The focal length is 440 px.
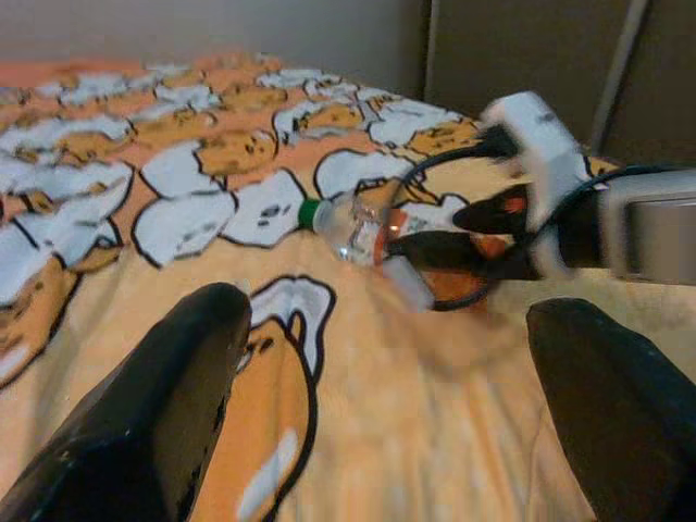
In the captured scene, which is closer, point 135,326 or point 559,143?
point 559,143

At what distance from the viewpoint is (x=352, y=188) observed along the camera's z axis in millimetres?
466

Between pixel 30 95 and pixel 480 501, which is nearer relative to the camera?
pixel 480 501

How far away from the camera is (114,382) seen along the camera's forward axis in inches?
2.53

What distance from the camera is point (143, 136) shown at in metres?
0.644

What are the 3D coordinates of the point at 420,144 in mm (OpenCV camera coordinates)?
(90, -155, 575)

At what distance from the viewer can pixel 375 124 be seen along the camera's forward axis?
64.1 cm

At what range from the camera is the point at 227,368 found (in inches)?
3.62

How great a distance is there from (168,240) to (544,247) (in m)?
0.319

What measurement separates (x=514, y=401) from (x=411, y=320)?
8.6cm

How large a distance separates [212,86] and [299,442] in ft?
2.570

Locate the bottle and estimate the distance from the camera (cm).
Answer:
[363, 223], 39.8 cm

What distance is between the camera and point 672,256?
0.684ft

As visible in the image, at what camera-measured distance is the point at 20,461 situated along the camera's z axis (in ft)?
0.772

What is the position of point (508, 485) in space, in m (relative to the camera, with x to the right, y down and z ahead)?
(0.083, 0.117, 0.234)

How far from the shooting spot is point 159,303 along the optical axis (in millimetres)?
334

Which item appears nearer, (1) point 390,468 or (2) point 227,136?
(1) point 390,468

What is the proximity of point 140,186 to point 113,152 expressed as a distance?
0.139m
